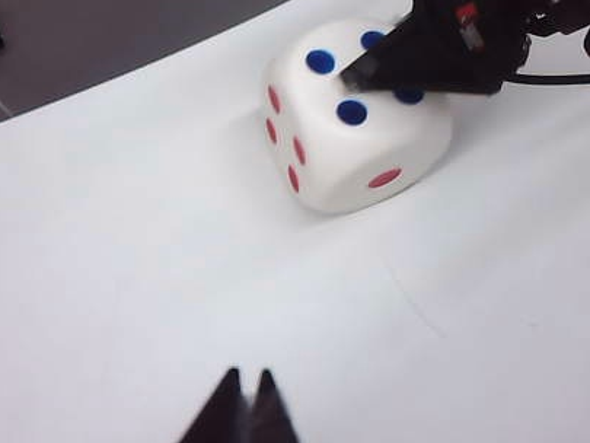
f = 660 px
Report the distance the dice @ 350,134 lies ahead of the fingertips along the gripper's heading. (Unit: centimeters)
22.9 centimetres
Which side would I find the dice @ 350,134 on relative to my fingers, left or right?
right
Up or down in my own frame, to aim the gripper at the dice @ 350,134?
down
